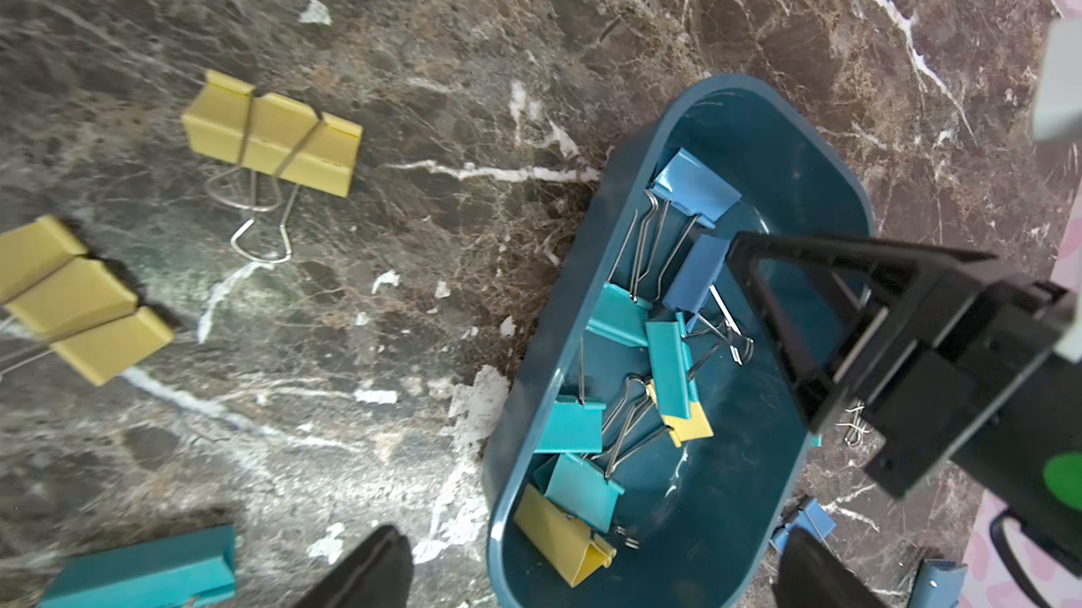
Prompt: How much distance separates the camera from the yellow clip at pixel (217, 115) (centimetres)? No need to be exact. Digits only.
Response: 15

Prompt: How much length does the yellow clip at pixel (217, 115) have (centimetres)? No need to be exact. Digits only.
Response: 3

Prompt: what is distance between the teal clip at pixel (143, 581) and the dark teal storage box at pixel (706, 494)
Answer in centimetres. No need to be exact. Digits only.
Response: 26

